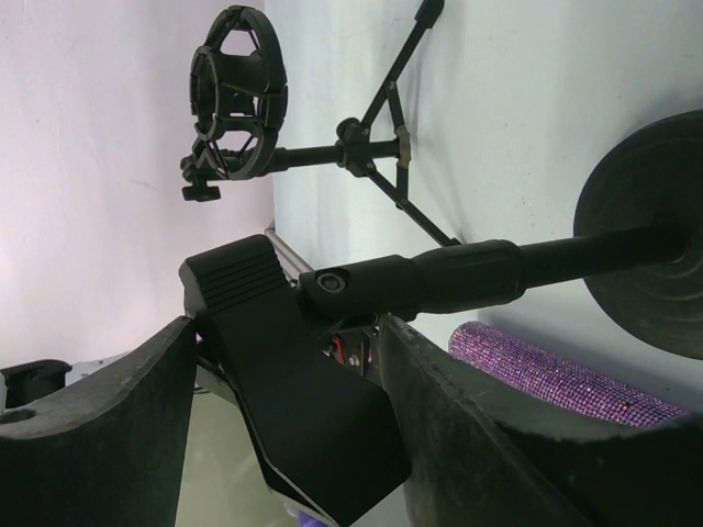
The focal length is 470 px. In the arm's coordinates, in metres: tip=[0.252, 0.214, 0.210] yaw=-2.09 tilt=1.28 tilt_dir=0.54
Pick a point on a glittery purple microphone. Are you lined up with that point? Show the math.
Glittery purple microphone: pixel (558, 381)
Going straight down, the gripper lands at: (467, 289)
Error right in the image ~ -0.032 m (measured parallel to the ground, though from here the point appears right of the landing spot)
Error up in the image ~ -0.087 m
Image right, in the arm's axes = (cos(yaw), sin(yaw)) = (cos(-2.09), sin(-2.09)) = (-0.496, -0.868)
Image up, in the arm's axes = (-sin(yaw), cos(yaw)) = (0.868, -0.496)
Move = error right * image right + error up * image up = -0.032 * (-0.496, -0.868) + (-0.087) * (0.868, -0.496) = (-0.060, 0.071) m
Target = tip + move = (0.252, 0.214) + (-0.060, 0.071) = (0.192, 0.285) m
Length of the move = sqrt((-0.060)**2 + 0.071**2) = 0.093 m
Lined up (within 0.02 m)? 0.093 >= 0.02, so no
